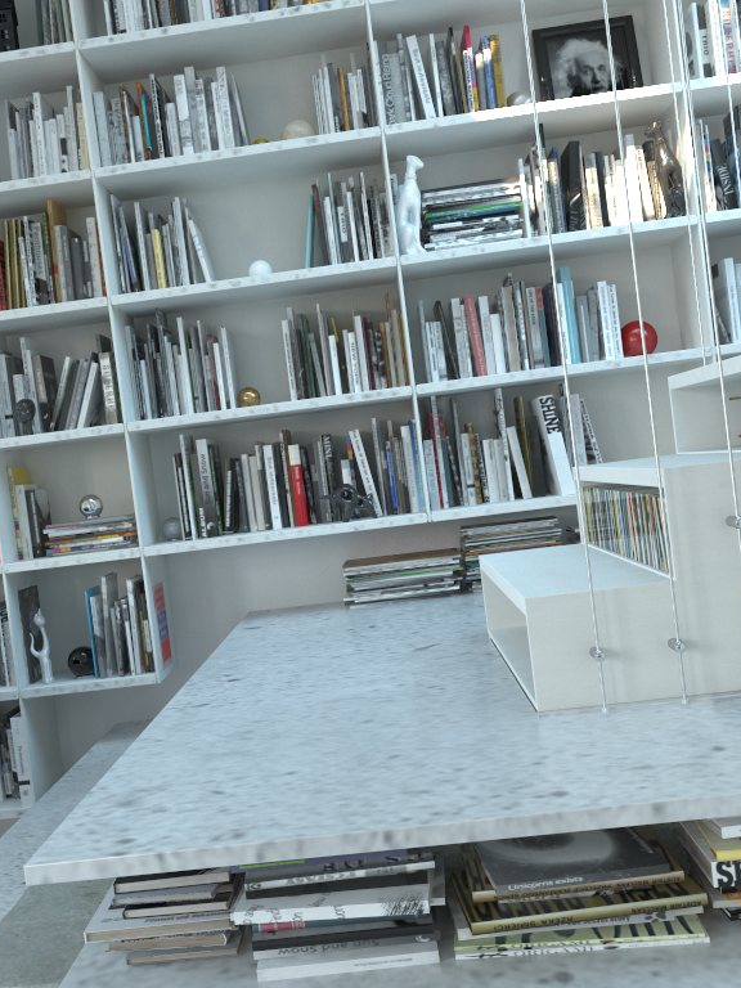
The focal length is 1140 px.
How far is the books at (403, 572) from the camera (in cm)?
347.3
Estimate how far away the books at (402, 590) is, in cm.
347.6
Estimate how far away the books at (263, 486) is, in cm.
349.9
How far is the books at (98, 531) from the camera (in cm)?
348.9
